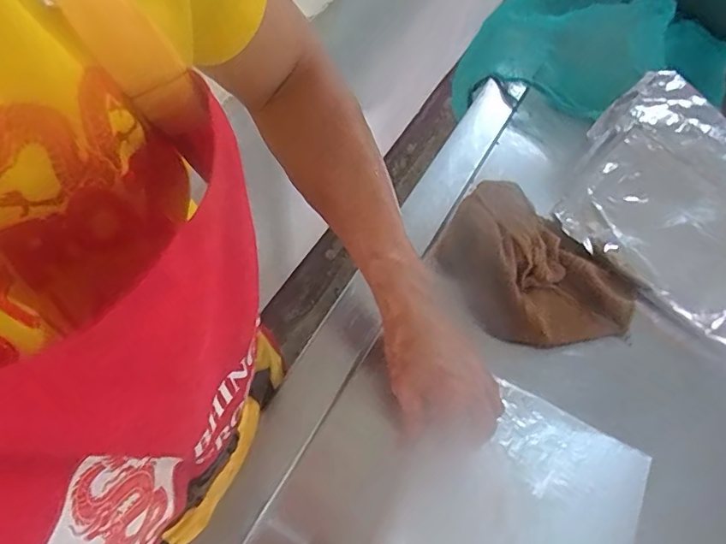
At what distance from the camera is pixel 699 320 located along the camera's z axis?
0.573 m

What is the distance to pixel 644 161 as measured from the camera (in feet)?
1.988

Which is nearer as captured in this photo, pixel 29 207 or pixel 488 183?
pixel 29 207

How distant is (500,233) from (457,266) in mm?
59

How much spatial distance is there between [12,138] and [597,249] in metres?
0.581

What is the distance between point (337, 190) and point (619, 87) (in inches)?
17.24

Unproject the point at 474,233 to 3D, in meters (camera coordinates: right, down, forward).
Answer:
(0.124, -0.042, 0.580)

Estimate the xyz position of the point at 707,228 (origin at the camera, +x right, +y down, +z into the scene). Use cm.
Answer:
(38.5, -4.8, 58.3)

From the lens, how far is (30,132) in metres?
0.171

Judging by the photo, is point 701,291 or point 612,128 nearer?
point 701,291

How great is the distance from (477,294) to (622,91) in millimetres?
326

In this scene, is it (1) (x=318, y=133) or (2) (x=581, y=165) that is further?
(2) (x=581, y=165)

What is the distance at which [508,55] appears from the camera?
0.747 m

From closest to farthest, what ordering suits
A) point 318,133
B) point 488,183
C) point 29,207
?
1. point 29,207
2. point 318,133
3. point 488,183

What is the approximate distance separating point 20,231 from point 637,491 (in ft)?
1.769

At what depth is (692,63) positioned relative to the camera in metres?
0.779

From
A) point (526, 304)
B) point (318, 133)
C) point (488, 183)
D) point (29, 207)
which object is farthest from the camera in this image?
point (488, 183)

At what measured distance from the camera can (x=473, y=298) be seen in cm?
58.4

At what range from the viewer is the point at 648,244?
1.927 ft

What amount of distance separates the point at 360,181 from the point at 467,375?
190 millimetres

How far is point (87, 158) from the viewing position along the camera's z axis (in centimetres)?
18.7

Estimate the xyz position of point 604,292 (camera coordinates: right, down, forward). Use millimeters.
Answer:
(270, 22, 583)

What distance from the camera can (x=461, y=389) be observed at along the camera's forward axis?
1.475 ft
